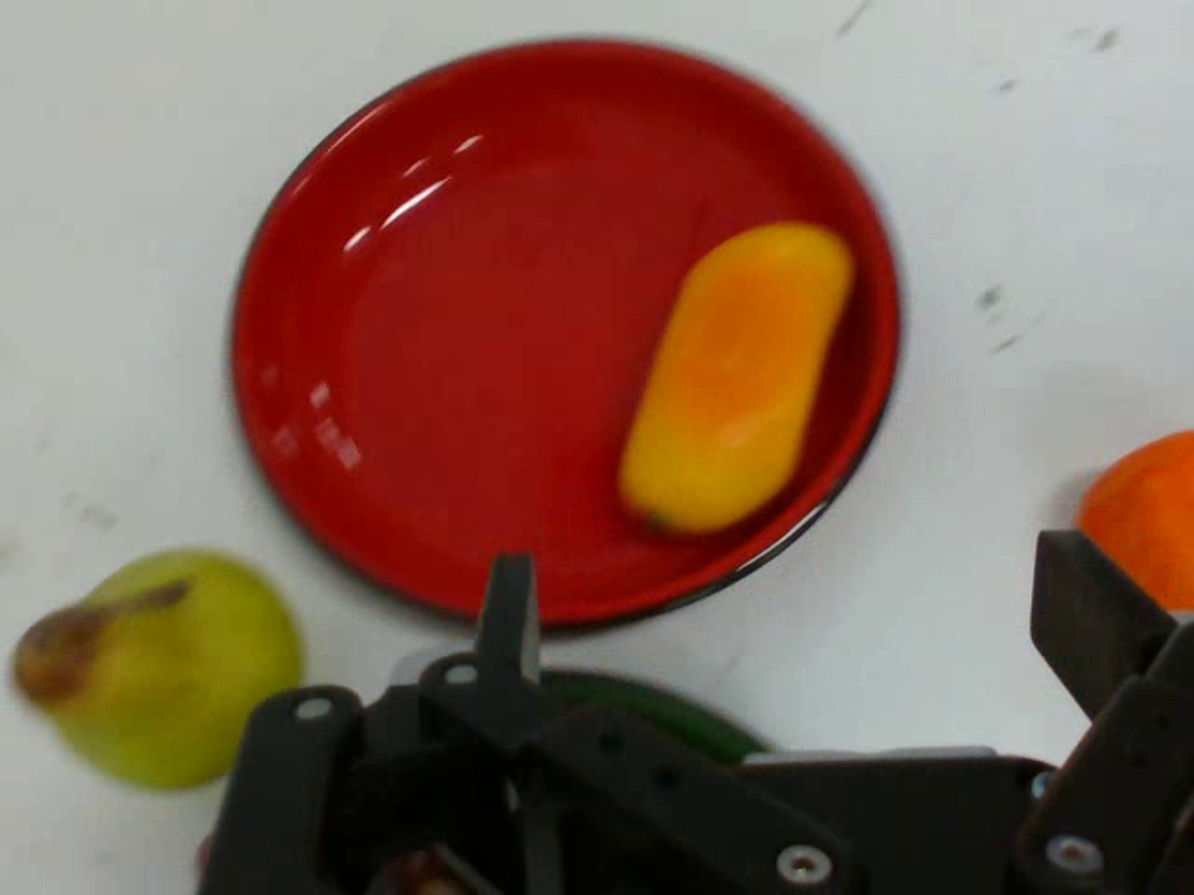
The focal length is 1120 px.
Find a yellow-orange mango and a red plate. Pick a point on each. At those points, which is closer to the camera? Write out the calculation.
Yellow-orange mango: at (737, 371), depth ≈ 36.7 cm
Red plate: at (448, 357), depth ≈ 43.5 cm
Comparison: 36.7 < 43.5
Closer: yellow-orange mango
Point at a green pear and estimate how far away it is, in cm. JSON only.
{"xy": [159, 660], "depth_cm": 34.6}
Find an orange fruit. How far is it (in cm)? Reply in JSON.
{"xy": [1146, 515], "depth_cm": 34.9}
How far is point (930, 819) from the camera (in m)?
0.11
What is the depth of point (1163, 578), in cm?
34.2
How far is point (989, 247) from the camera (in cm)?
44.5
